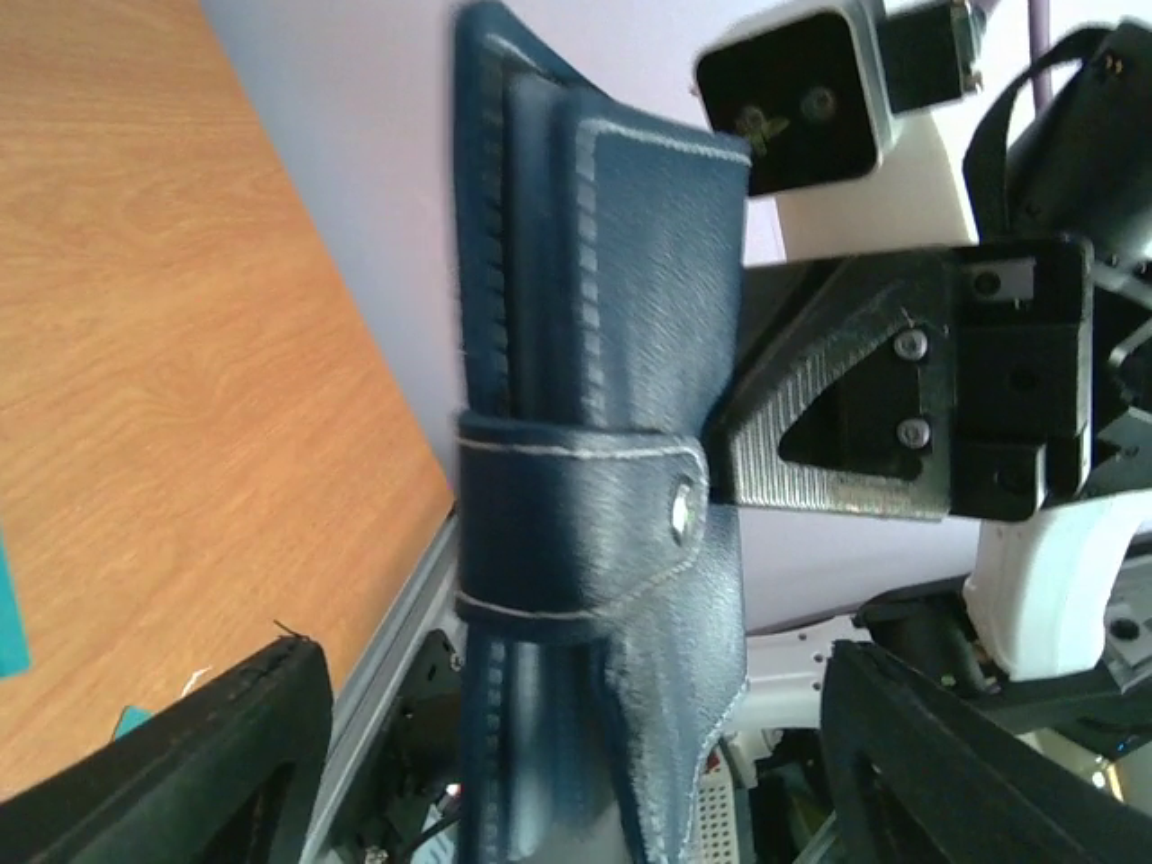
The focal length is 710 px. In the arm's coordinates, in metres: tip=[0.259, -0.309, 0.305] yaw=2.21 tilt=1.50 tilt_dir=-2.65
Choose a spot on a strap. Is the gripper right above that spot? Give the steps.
Strap: pixel (985, 161)
Going straight down, the gripper lands at: (575, 676)
Gap right in the picture ≈ 0.038 m
Gap up in the picture ≈ 0.179 m
Picture right, in the arm's axes = (cos(yaw), sin(yaw)) = (cos(2.21), sin(2.21)) = (-0.597, 0.803)
Picture up, in the arm's axes = (-sin(yaw), cos(yaw)) = (-0.803, -0.597)
Move = gap right · picture right + gap up · picture up = 0.038 · (-0.597, 0.803) + 0.179 · (-0.803, -0.597) = (-0.166, -0.076) m
Target = tip + move = (0.259, -0.309) + (-0.166, -0.076) = (0.093, -0.385) m
Length of the move = √((-0.166)² + (-0.076)²) = 0.183 m
Lined up (within 0.02 m)? 0.183 ≥ 0.02, so no
